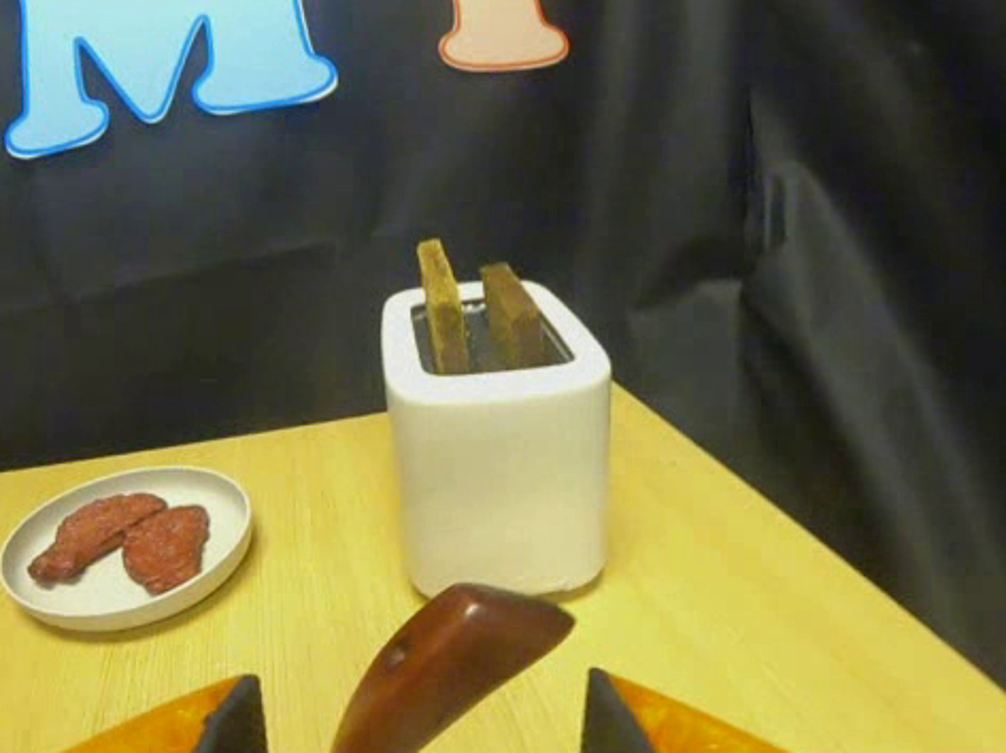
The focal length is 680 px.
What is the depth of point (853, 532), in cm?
64.9
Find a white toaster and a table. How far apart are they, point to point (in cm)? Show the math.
White toaster: at (496, 443), depth ≈ 32.4 cm
Table: at (762, 624), depth ≈ 32.8 cm
Gap across the image ≈ 19.4 cm
Depth gap = 32.8 − 32.4 = 0.4 cm
Straight-line distance = √(gap across the image² + depth gap²) = √(19.4² + 0.4²) = 19.4 cm
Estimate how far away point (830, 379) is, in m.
0.665
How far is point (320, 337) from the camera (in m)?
0.742
